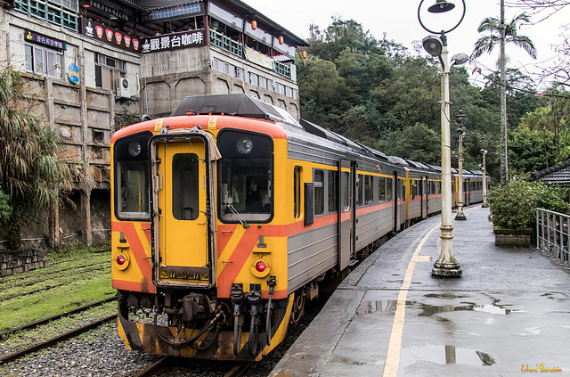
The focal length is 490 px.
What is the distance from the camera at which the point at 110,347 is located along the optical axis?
6871 mm

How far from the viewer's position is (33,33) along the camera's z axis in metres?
22.5

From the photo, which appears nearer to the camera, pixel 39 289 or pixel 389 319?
pixel 389 319

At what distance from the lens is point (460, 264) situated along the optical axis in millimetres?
10227

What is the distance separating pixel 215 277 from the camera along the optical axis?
5.65 meters

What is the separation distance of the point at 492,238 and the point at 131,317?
10762 mm

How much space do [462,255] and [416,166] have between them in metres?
12.4

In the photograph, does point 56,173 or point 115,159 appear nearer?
point 115,159

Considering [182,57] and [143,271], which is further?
[182,57]

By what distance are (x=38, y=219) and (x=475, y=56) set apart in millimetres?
21816

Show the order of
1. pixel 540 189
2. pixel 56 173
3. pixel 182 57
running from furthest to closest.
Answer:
pixel 182 57 > pixel 56 173 > pixel 540 189

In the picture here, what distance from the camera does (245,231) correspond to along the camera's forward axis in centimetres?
570

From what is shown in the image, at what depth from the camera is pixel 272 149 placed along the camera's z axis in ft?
18.7

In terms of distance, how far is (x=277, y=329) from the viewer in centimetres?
585

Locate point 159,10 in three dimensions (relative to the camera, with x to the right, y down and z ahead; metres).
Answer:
(-7.73, -11.01, 30.02)

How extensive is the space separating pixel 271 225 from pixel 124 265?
77.0 inches

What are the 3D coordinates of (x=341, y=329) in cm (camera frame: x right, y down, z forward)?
(71, 176, 608)

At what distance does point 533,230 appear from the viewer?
13359mm

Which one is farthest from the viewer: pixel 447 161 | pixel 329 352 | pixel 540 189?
pixel 540 189

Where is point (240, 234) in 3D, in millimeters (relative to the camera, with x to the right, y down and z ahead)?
(-517, 543, 5695)

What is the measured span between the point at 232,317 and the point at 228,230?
1.02 meters

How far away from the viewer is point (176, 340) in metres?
5.72

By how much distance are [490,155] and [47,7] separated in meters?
46.8
